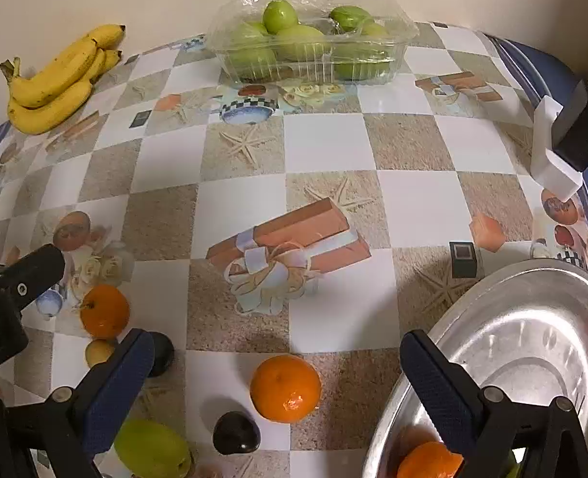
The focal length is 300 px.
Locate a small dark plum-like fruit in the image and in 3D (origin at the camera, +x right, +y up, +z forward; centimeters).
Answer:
[235, 433], at (-3.0, -10.4, 13.2)

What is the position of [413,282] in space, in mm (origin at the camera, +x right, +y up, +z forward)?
(75, -27, 173)

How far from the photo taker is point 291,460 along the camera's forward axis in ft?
0.456

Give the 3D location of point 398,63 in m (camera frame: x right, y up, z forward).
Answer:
(0.098, 0.161, 0.227)

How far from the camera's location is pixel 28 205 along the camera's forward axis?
0.236 m

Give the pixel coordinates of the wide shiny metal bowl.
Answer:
(585,301)

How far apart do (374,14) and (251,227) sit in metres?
0.279

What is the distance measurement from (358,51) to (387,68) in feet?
0.124

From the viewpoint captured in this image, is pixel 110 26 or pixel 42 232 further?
pixel 110 26

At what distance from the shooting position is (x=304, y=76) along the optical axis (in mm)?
248

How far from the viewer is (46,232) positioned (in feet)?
0.715

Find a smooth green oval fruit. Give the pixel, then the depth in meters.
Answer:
(153, 451), 0.116 meters

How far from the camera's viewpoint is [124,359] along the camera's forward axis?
0.077 m

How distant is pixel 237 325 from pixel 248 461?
0.088 metres

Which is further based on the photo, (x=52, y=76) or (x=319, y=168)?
(x=52, y=76)

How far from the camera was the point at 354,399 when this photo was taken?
0.151 meters

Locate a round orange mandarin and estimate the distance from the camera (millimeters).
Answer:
(285, 388), 130 millimeters

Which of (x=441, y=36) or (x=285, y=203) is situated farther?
(x=441, y=36)

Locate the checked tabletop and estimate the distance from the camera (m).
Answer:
[324,147], 0.218 m

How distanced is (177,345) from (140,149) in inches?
7.07

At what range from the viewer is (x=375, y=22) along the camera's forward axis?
245 mm

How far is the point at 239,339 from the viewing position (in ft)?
0.560
